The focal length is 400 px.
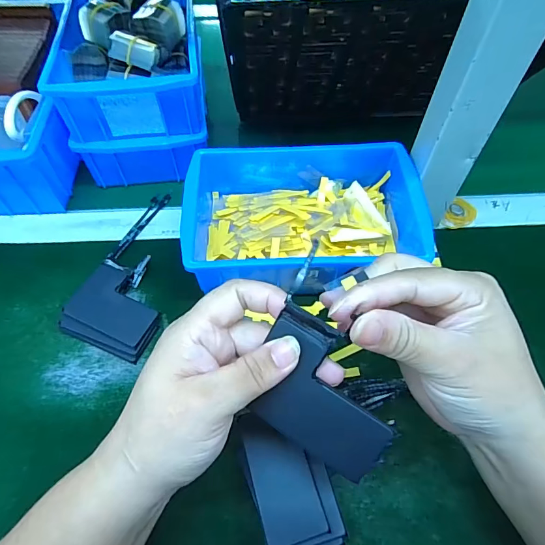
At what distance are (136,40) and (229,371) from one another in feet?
1.06

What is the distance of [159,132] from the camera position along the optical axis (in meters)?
0.38

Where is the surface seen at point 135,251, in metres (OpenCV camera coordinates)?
(-0.133, -0.020, 0.383)

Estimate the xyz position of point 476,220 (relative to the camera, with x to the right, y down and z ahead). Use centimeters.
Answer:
(20.9, -5.3, 40.7)

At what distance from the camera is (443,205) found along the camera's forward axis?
377 millimetres

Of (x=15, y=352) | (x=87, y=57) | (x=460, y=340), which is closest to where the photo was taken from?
(x=460, y=340)

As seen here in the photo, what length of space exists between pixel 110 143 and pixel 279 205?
177mm

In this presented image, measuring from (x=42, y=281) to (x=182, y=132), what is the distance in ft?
0.63

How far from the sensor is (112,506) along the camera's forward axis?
0.592 ft

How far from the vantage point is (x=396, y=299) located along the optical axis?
0.19m

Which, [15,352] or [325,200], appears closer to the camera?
[15,352]

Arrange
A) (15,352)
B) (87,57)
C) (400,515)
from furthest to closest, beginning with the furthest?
(87,57) → (15,352) → (400,515)

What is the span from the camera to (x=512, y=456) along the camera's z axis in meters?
0.19

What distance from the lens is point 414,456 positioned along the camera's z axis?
0.29m

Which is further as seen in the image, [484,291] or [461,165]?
[461,165]

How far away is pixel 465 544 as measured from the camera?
257mm

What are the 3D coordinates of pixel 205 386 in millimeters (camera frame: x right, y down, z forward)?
(-30, 51, 176)

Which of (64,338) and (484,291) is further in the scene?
(64,338)

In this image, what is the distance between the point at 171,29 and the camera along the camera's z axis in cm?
37.8

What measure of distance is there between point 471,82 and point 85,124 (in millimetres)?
324

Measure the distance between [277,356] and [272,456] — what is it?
8.7 centimetres

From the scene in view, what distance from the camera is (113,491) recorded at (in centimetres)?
18.0

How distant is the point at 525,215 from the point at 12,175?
0.51 meters
